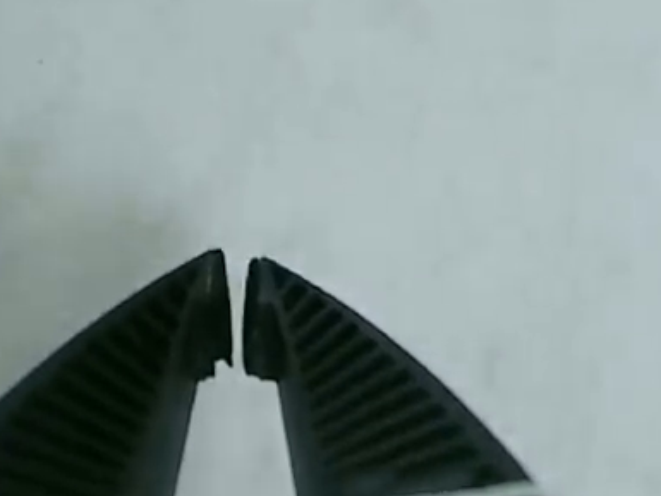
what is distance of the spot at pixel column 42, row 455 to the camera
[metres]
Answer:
Approximately 0.09 m.
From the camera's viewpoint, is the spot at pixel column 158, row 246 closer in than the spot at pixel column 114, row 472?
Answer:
No.
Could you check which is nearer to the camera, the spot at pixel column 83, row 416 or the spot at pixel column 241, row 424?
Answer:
The spot at pixel column 83, row 416.
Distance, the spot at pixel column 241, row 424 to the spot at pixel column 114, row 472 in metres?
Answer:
Approximately 0.07 m.
